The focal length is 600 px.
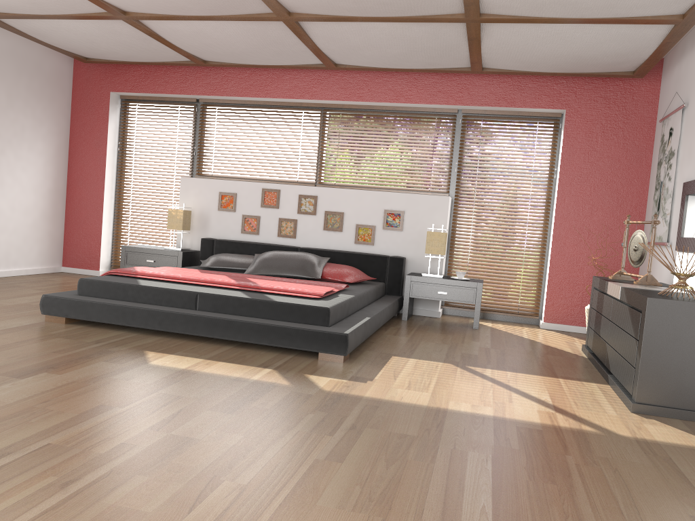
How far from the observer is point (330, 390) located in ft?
10.1

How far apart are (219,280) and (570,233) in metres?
3.36

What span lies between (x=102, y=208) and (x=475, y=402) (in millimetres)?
5315

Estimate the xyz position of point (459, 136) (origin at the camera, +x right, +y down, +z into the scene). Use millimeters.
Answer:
(1140, -1264, 6144)

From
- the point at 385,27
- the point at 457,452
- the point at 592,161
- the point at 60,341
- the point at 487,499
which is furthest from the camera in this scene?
the point at 592,161

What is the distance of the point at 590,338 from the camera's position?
4.59 meters

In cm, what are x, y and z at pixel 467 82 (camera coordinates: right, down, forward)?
(117, -175, 590)

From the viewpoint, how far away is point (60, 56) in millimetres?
6681

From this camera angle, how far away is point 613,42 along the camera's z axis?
14.5 ft

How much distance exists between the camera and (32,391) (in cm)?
266

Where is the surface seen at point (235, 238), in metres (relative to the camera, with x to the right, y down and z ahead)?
(-1.20, -0.24, 6.42)

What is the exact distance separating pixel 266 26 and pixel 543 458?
3900 mm

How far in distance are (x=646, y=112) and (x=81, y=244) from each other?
6.12 metres

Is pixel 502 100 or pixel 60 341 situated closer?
pixel 60 341

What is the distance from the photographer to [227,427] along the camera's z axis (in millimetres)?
2416

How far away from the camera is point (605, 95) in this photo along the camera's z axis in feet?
18.4

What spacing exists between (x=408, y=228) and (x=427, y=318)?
0.91m

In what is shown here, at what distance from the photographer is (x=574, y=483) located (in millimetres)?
2152

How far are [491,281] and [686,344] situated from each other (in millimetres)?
3041

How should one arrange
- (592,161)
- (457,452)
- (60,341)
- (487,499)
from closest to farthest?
(487,499) < (457,452) < (60,341) < (592,161)

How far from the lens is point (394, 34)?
15.4 feet

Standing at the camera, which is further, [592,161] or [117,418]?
[592,161]

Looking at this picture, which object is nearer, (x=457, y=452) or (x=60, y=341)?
(x=457, y=452)
